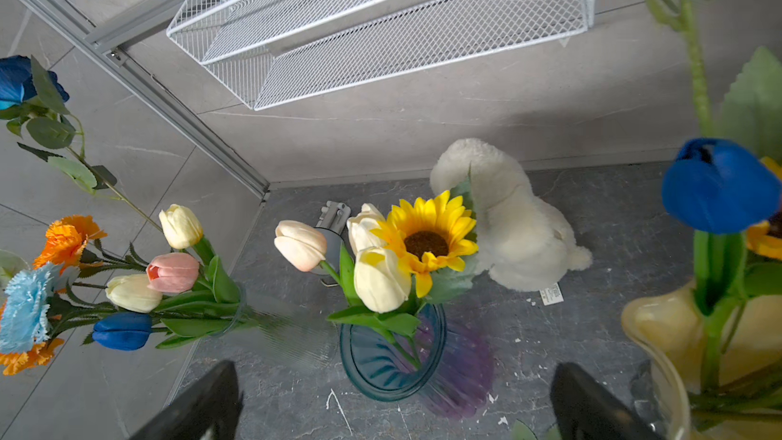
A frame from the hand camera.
If the robot picked up the dark-blue tulip at (721, 191), it would carry it to the pink tulip at (172, 270) by moving it to the left in the frame.
toward the pink tulip at (172, 270), the camera-relative depth direction for the dark-blue tulip at (721, 191): farther
Pushing the blue tulip at (122, 332) to the dark-blue tulip at (721, 191) moves it, in depth from the camera, closer
